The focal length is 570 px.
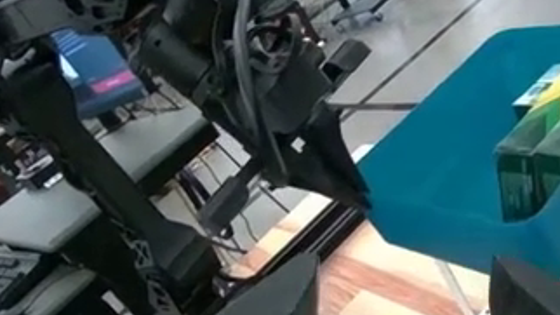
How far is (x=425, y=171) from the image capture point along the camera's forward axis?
0.509m

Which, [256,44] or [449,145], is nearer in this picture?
[256,44]

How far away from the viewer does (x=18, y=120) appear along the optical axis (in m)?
0.602

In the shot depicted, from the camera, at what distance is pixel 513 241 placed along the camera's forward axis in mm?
346

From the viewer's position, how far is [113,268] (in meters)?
1.112

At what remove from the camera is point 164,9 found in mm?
399

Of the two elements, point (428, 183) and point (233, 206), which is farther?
point (428, 183)

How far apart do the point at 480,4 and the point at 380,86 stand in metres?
1.144

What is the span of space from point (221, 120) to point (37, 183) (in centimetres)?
123.8

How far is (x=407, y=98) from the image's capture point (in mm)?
3515

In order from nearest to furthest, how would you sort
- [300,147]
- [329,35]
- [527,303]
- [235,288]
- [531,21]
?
[527,303] → [300,147] → [235,288] → [531,21] → [329,35]

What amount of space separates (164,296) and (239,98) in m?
0.368

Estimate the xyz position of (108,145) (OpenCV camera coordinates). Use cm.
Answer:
(-41.8, -2.9, 147.3)

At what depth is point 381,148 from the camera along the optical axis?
1.614ft

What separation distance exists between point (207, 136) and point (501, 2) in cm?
346.6

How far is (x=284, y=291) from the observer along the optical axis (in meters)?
0.086

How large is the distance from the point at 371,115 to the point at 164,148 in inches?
98.88

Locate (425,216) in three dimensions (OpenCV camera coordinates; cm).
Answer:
(10.6, 4.3, 40.2)

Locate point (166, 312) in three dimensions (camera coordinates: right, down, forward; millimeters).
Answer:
(-138, 192, 716)

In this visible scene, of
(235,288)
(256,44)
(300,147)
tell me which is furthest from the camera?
(235,288)

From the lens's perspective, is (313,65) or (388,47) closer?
(313,65)

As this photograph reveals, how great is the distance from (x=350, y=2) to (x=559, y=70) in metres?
5.344

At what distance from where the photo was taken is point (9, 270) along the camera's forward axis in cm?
119.2
